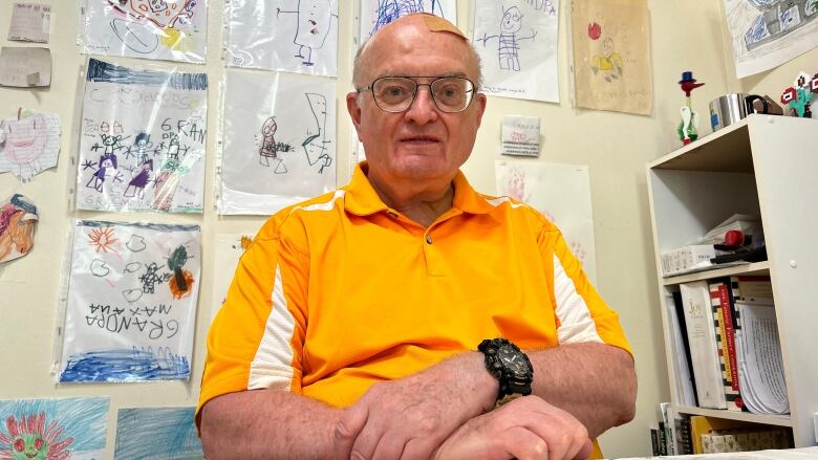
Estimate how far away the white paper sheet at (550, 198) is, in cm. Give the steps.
Endpoints: (587, 167), (587, 275)
Physical size ≈ 29.2 cm
Size in pixels = 275 - 167 = 108 px
Focal length ≈ 520 px
Depth = focal length * physical size / size in pixels = 520 * 29.2 / 108 = 140.6 cm
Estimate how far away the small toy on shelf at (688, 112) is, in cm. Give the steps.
Endpoints: (690, 71), (688, 144)
Physical size ≈ 18.8 cm
Size in pixels = sqrt((690 - 688)^2 + (144 - 71)^2) = 73 px
Depth = focal length * physical size / size in pixels = 520 * 18.8 / 73 = 133.9 cm
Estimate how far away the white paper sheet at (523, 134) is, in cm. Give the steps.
Endpoints: (520, 115), (520, 157)
Physical size ≈ 11.2 cm
Size in pixels = 157 - 115 = 42 px
Depth = focal length * physical size / size in pixels = 520 * 11.2 / 42 = 138.7 cm
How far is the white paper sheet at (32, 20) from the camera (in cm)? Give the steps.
Endpoints: (10, 22), (50, 22)
Physical size ≈ 9.2 cm
Size in pixels = 50 - 10 = 40 px
Depth = focal length * physical size / size in pixels = 520 * 9.2 / 40 = 119.6 cm
